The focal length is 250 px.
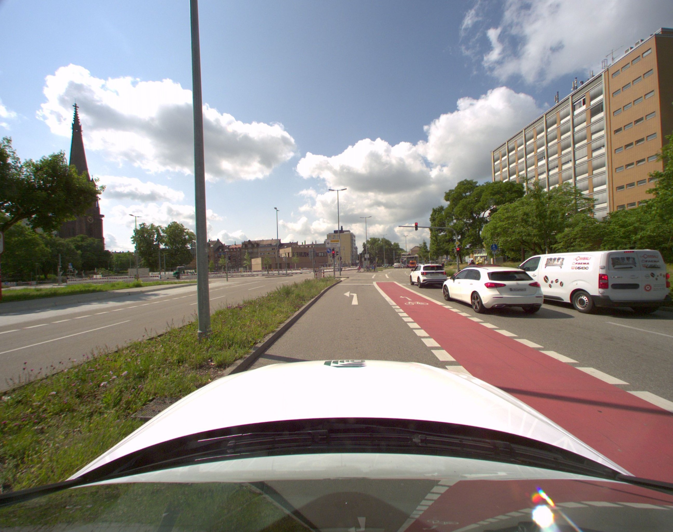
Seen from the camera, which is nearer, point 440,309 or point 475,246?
point 440,309

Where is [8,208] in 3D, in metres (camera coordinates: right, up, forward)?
(-21.11, 3.52, 15.97)

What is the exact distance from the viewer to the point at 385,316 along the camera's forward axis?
7.40 metres

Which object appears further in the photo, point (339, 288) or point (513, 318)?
point (339, 288)

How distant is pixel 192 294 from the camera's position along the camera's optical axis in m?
16.4

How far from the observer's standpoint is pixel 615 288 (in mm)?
7005

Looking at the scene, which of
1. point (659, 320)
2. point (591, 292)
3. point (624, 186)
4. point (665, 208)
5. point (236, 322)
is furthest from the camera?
point (624, 186)

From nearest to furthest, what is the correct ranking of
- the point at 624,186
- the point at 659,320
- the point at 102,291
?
the point at 659,320 < the point at 102,291 < the point at 624,186

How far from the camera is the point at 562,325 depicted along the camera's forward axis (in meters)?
6.14

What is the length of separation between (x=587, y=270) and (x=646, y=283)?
125 cm

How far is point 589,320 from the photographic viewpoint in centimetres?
653

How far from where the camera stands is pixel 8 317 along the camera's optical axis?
10118 mm

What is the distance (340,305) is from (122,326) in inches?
263

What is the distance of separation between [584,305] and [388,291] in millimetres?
8188

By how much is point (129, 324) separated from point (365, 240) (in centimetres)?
5119

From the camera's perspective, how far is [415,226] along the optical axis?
87.6 ft

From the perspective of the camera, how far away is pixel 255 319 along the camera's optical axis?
20.5ft

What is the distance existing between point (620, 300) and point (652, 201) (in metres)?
9.13

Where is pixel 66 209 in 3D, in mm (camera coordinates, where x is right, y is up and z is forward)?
(-19176, 3782, 17551)

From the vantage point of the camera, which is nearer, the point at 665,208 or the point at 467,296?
the point at 467,296

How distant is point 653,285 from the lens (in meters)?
6.90

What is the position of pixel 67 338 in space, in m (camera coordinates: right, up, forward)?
(-6.47, -1.73, 5.96)

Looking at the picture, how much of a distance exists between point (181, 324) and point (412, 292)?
10815mm
